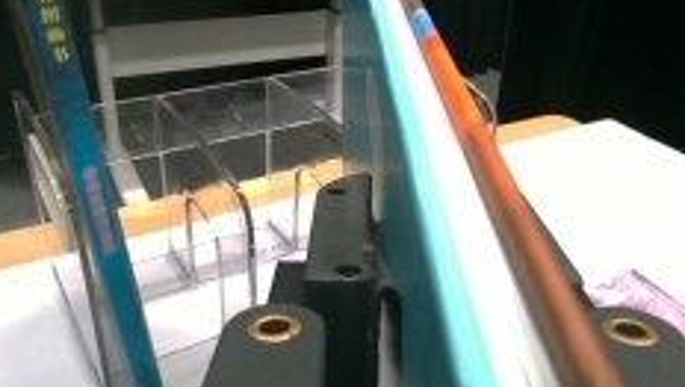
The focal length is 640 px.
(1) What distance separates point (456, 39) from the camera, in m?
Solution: 2.739 m.
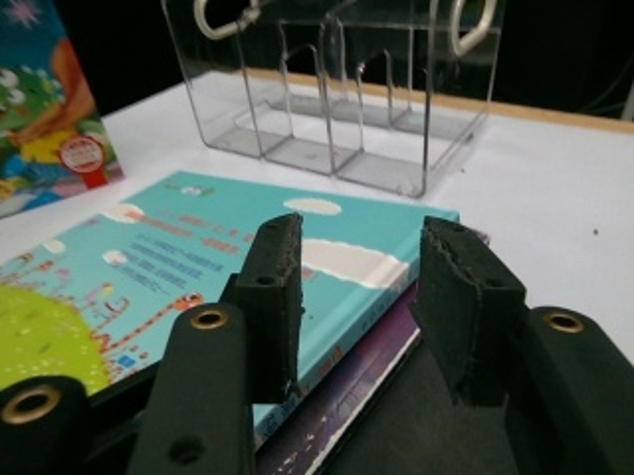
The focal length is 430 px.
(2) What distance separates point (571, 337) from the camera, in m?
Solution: 0.066 m.
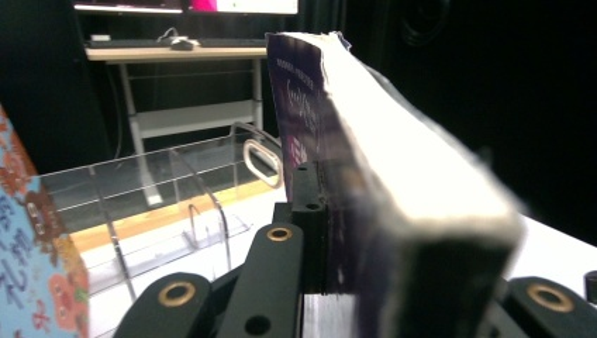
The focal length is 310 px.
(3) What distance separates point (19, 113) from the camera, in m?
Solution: 1.403 m.
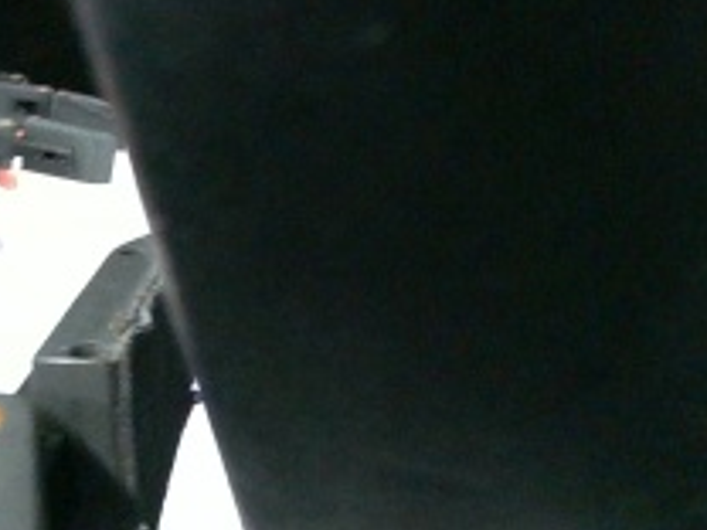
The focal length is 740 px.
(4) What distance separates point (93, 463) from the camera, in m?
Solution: 0.078 m.
